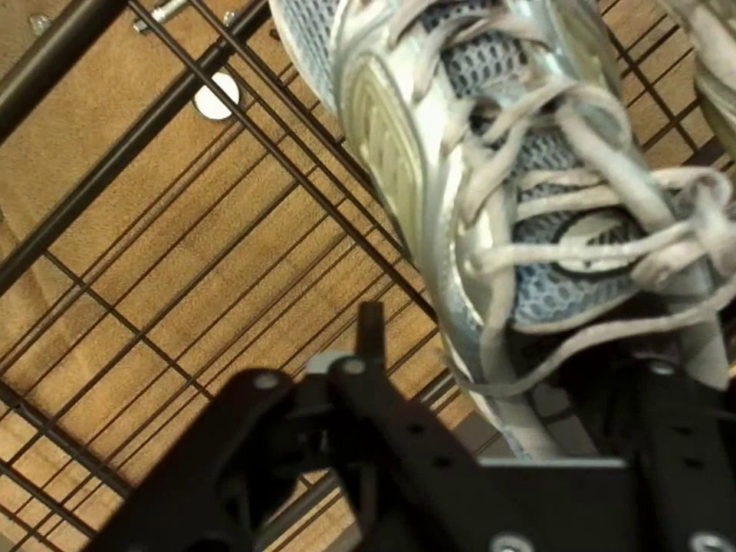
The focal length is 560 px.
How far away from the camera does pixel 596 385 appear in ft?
0.451

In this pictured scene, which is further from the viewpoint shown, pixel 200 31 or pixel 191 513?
pixel 200 31

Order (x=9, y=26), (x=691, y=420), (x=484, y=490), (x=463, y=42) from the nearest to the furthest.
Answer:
(x=484, y=490)
(x=691, y=420)
(x=463, y=42)
(x=9, y=26)

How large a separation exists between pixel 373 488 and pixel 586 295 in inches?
2.53

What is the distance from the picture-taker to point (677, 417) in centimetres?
9.9

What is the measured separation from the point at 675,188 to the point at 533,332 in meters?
0.044

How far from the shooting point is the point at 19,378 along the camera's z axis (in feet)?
1.859

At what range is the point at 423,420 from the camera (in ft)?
0.321

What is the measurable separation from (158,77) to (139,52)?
2.6cm

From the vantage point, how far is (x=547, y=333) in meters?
0.134

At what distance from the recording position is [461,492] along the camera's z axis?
79mm

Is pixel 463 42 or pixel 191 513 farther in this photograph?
pixel 463 42

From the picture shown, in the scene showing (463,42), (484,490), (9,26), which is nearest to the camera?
(484,490)

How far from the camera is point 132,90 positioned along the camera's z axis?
0.531 meters

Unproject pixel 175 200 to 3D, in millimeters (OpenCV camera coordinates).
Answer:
(-184, -72, 538)

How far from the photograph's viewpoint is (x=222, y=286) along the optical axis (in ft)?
1.808

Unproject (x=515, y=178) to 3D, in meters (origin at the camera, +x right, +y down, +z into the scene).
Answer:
(0.035, -0.023, 0.133)

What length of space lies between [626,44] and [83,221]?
53.7cm

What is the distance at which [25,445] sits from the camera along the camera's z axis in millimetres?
575

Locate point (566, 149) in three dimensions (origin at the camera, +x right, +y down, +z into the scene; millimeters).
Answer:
(47, -30, 134)

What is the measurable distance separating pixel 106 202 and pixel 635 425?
21.26 inches

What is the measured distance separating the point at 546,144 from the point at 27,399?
60.3 centimetres

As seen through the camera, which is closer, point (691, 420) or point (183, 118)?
point (691, 420)
